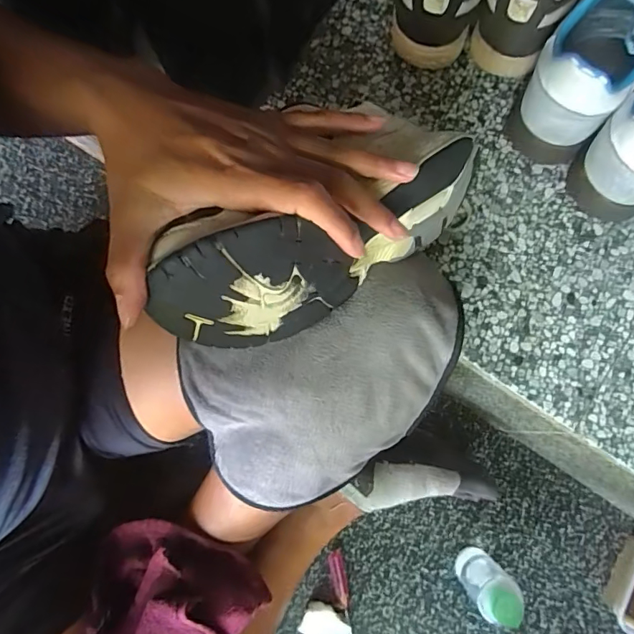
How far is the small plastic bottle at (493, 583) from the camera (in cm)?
48.2
